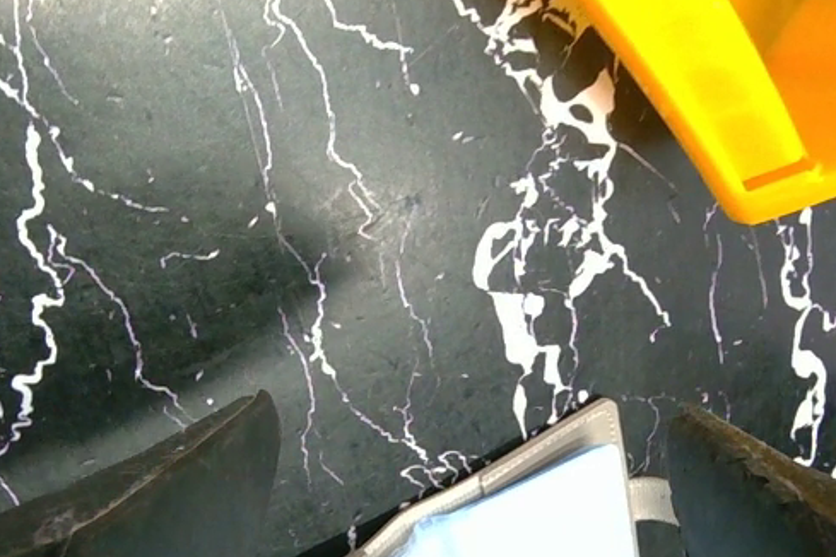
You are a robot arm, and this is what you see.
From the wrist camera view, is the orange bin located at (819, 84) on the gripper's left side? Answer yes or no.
No.

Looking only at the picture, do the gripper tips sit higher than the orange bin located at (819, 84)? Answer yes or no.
No.

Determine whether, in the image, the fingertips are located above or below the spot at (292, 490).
Above.

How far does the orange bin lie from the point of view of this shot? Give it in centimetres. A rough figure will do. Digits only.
22

